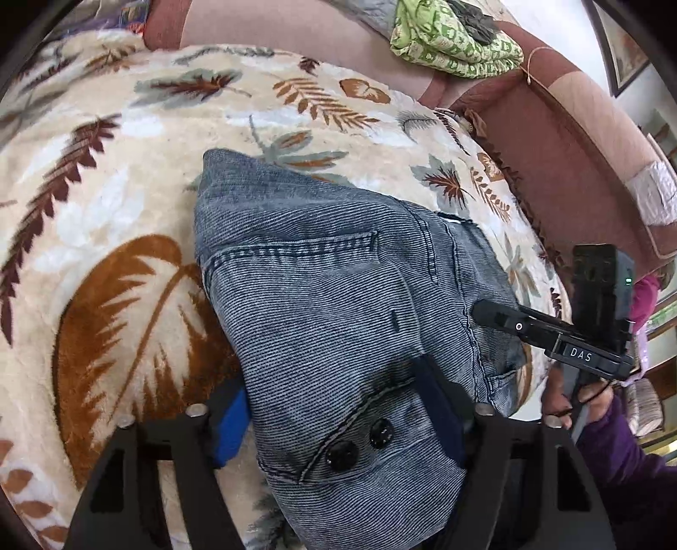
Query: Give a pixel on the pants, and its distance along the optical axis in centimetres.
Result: (x=320, y=288), 11.6 cm
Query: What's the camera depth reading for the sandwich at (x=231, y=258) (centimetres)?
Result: no sandwich in view
